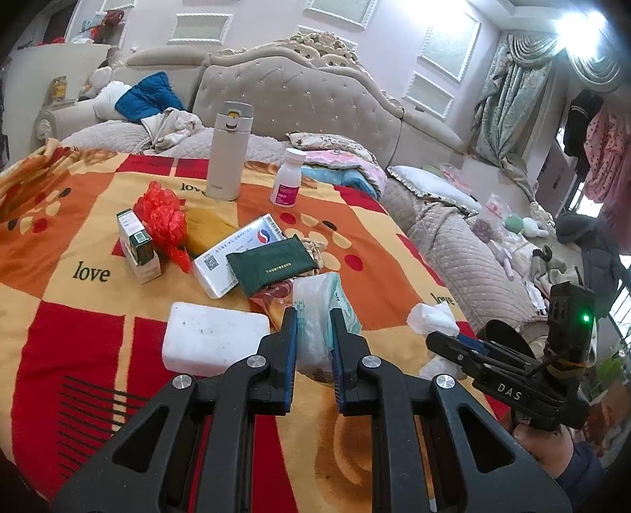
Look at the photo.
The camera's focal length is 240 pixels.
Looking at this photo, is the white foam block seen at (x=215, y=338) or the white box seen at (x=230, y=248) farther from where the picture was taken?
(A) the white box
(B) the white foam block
(A) the white box
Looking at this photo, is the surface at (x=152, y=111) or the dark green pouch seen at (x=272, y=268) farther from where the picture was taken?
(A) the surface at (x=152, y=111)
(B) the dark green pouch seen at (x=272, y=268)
(A) the surface at (x=152, y=111)
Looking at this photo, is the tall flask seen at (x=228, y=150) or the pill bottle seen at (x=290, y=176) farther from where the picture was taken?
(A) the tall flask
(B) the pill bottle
(B) the pill bottle
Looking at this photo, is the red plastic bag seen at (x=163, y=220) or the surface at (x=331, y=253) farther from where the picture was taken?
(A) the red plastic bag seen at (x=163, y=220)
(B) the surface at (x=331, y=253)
(B) the surface at (x=331, y=253)
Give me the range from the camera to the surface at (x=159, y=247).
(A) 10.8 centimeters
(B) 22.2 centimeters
(B) 22.2 centimeters
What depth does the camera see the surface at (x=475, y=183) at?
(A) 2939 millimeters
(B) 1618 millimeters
(B) 1618 millimeters
